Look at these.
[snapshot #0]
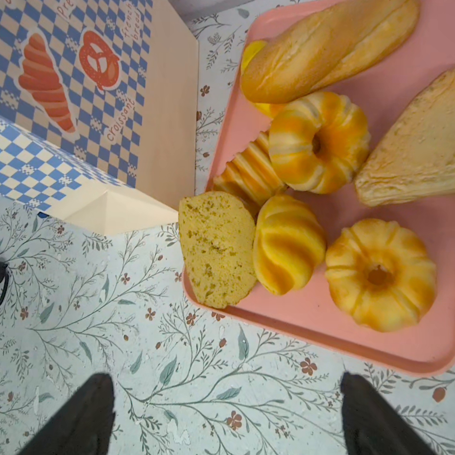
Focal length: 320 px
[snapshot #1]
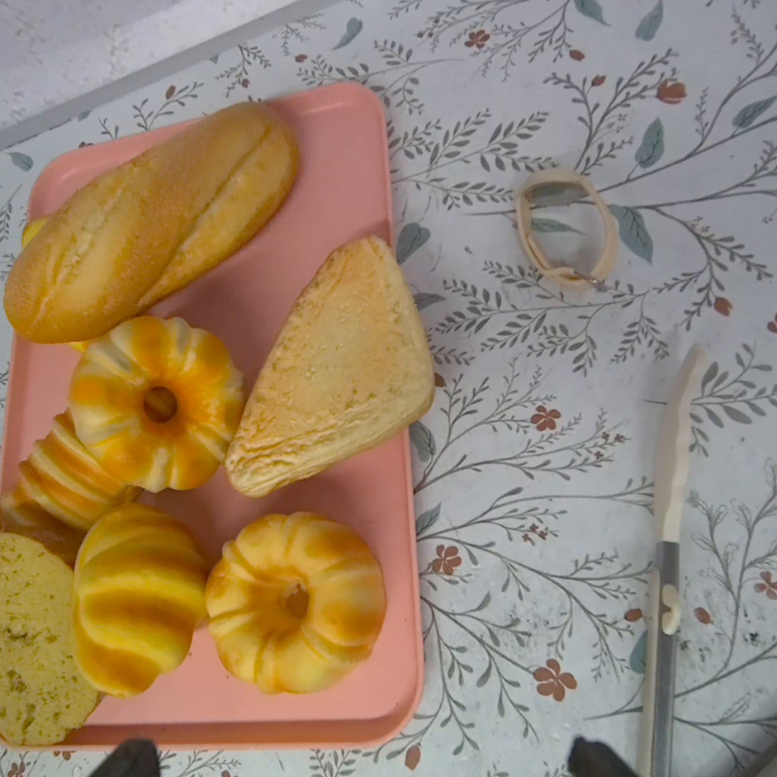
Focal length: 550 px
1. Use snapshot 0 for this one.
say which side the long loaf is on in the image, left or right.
Right.
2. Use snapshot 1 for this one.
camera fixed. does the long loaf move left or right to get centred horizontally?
Right.
